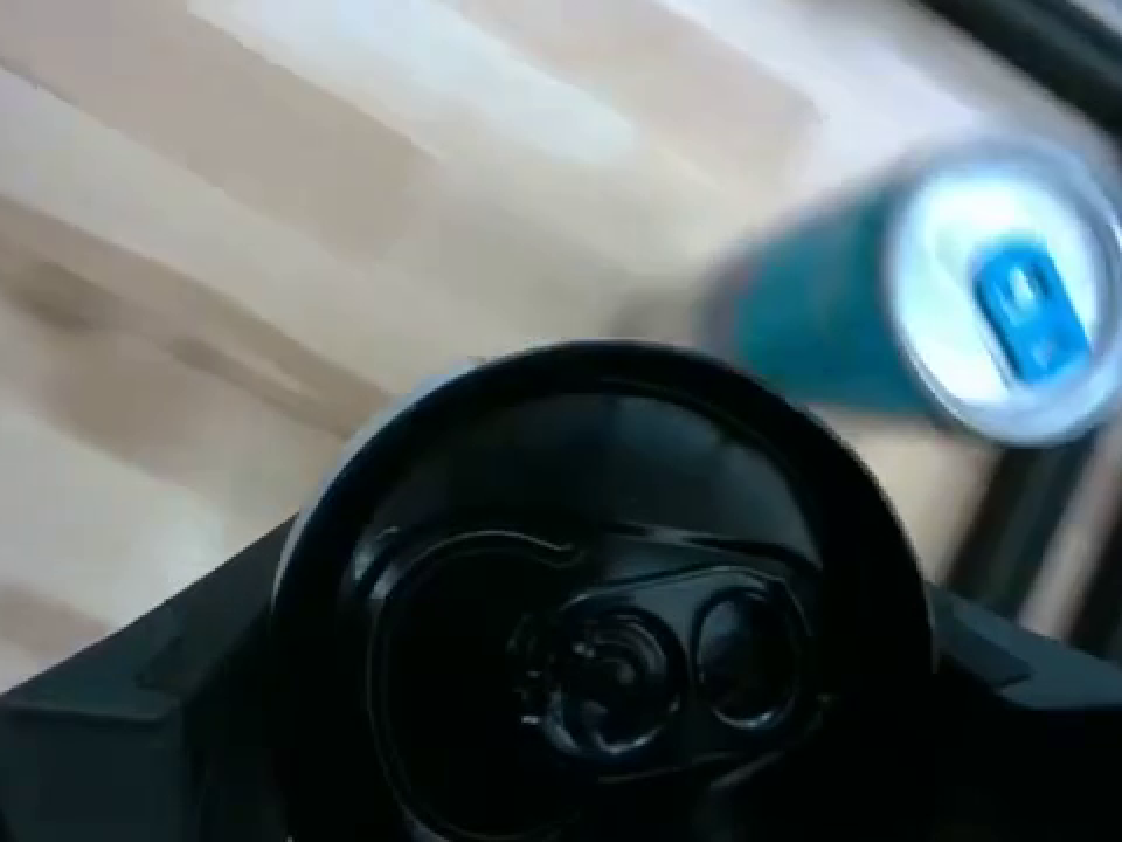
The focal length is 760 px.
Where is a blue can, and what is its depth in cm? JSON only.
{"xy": [1013, 295], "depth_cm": 12.7}
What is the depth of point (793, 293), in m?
0.148
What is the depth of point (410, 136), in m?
0.246
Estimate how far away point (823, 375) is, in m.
0.143
